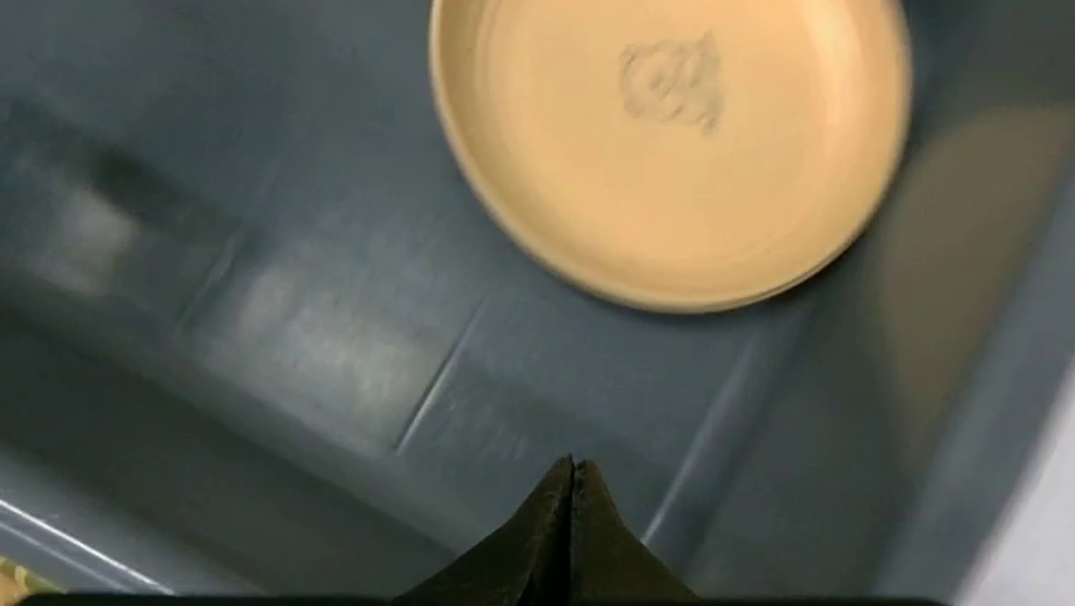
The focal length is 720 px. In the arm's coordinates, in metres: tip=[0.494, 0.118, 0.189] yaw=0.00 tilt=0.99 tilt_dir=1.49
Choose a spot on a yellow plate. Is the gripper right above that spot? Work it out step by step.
Yellow plate: pixel (679, 122)
Spot straight below the gripper: (541, 472)
Gap right in the picture ≈ 0.057 m
Gap up in the picture ≈ 0.155 m
Picture right, in the arm's axes = (cos(yaw), sin(yaw)) = (cos(0.00), sin(0.00)) = (1.000, 0.000)
Picture up, in the arm's axes = (-sin(yaw), cos(yaw)) = (0.000, 1.000)
Move = gap right * picture right + gap up * picture up = 0.057 * (1.000, 0.000) + 0.155 * (0.000, 1.000) = (0.057, 0.155) m
New position = tip + move = (0.494, 0.118) + (0.057, 0.155) = (0.551, 0.273) m
Length of the move = sqrt(0.057^2 + 0.155^2) = 0.165 m
Lined up (within 0.02 m)? 0.165 >= 0.02, so no
